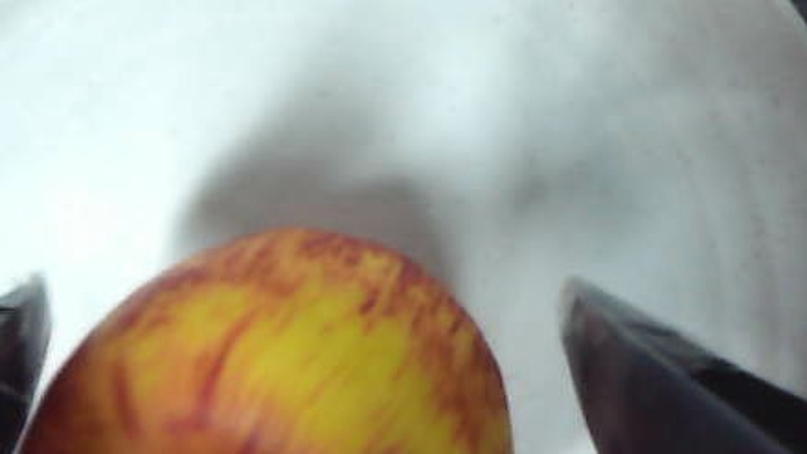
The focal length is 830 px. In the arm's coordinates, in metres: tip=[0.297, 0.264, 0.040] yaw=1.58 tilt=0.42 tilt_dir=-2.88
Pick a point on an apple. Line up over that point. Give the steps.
Apple: pixel (274, 423)
Where the gripper would land: (308, 302)
Error right in the image: about 0.000 m
Error up in the image: about -0.007 m
Image right, in the arm's axes = (cos(yaw), sin(yaw)) = (cos(1.58), sin(1.58)) = (-0.009, 1.000)
Image up, in the arm's axes = (-sin(yaw), cos(yaw)) = (-1.000, -0.009)
Move = error right * image right + error up * image up = 0.000 * (-0.009, 1.000) + (-0.007) * (-1.000, -0.009) = (0.007, 0.000) m
Target = tip + move = (0.297, 0.264) + (0.007, 0.000) = (0.304, 0.264) m
Distance to move = sqrt(0.007^2 + 0.000^2) = 0.007 m
Already lined up (within 0.02 m)? 0.007 < 0.02, so yes
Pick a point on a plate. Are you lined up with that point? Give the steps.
Plate: pixel (295, 35)
Where the gripper would land: (308, 302)
Error right in the image: about -0.007 m
Error up in the image: about 0.047 m
Image right, in the arm's axes = (cos(yaw), sin(yaw)) = (cos(1.58), sin(1.58)) = (-0.009, 1.000)
Image up, in the arm's axes = (-sin(yaw), cos(yaw)) = (-1.000, -0.009)
Move = error right * image right + error up * image up = -0.007 * (-0.009, 1.000) + 0.047 * (-1.000, -0.009) = (-0.047, -0.007) m
Target = tip + move = (0.297, 0.264) + (-0.047, -0.007) = (0.250, 0.257) m
Distance to move = sqrt((-0.047)^2 + (-0.007)^2) = 0.048 m
Lined up (within 0.02 m)? 0.048 >= 0.02, so no
